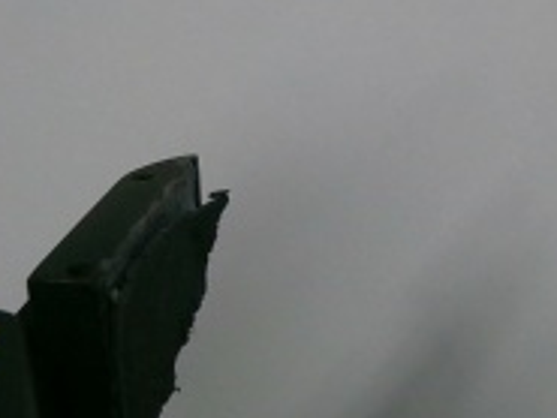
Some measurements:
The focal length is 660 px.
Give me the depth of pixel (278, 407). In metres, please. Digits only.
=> 0.15
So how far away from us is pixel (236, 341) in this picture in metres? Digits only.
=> 0.16
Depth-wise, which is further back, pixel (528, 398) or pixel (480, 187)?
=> pixel (480, 187)
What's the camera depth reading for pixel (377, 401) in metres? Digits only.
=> 0.15
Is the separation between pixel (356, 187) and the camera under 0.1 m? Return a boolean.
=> False
